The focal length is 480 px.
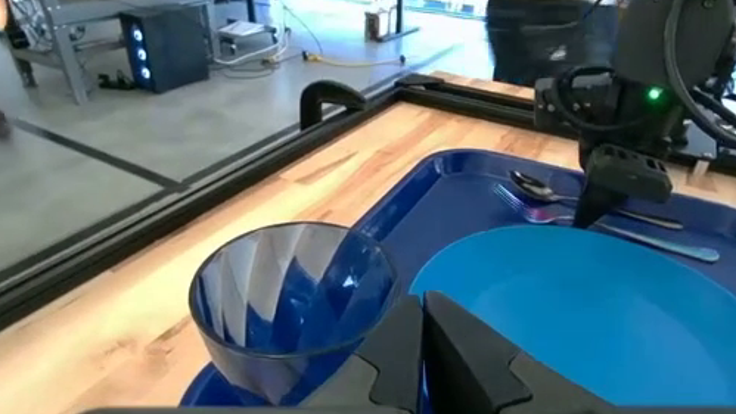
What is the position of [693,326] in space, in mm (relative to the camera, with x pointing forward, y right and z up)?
(321, 226, -83)

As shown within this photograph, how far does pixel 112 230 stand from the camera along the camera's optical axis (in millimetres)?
411

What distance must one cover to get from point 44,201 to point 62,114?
3.761 ft

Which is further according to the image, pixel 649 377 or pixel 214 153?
pixel 214 153

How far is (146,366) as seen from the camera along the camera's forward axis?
1.020 feet

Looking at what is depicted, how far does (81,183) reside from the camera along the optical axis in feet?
7.618

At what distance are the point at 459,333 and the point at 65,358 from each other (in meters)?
0.328

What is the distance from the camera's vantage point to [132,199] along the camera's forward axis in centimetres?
220.4

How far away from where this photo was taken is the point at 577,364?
306mm

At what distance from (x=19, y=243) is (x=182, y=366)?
203.7 cm

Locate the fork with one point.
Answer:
(565, 215)

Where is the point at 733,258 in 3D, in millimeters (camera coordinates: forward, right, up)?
(421, 330, -47)

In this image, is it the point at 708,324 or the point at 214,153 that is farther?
the point at 214,153

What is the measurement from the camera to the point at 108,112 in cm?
311.2

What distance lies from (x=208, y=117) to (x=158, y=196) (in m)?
0.998

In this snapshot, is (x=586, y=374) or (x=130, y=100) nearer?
(x=586, y=374)

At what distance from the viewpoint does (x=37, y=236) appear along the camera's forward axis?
1947 mm

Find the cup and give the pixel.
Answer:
(289, 302)

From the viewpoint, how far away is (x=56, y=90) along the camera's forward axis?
343.7 cm
